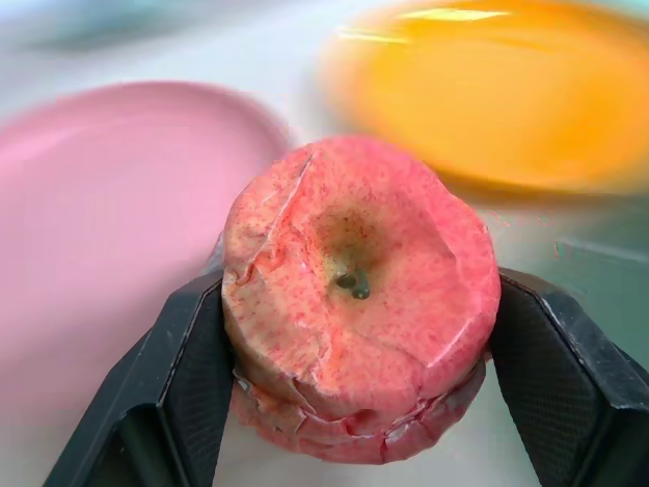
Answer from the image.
**Question:** In this picture, how far from the camera is the pink-red apple located at (357, 296)? Answer in a sentence.
**Answer:** The pink-red apple located at (357, 296) lies at roughly 0.085 m from the camera.

**Question:** how far between the pink-red apple located at (357, 296) and the surface at (428, 445)
Answer in a sentence.
**Answer:** Measured in 3D, the distance from the pink-red apple located at (357, 296) to the surface at (428, 445) is 0.033 m.

**Question:** Range to the surface at (582, 334)? Answer in a sentence.
**Answer:** Judging by eye, the surface at (582, 334) is 0.066 m from the camera.

**Question:** Who is nearer to the camera, the surface at (424, 340) or the surface at (424, 165)? Answer in a sentence.
**Answer:** Checking the surface at (424, 340) against the surface at (424, 165), the one with less depth is the surface at (424, 340).

**Question:** What's the distance to the surface at (24, 124) from the camera position? Answer in a sentence.
**Answer:** Along the camera's viewing axis, the surface at (24, 124) is 0.259 m out.

**Question:** The surface at (376, 70) vs the surface at (260, 204): is the first one nearer the camera? True or false?
**Answer:** False.

**Question:** Estimate how far from the lens the surface at (428, 445) is. Answer in a sentence.
**Answer:** Relative to the camera, the surface at (428, 445) sits at a depth of 0.081 m.

**Question:** Estimate the true distance between the surface at (376, 70) and the surface at (24, 124). Answer in a sentence.
**Answer:** Taking depth into account, the surface at (376, 70) and the surface at (24, 124) are 0.229 m apart.

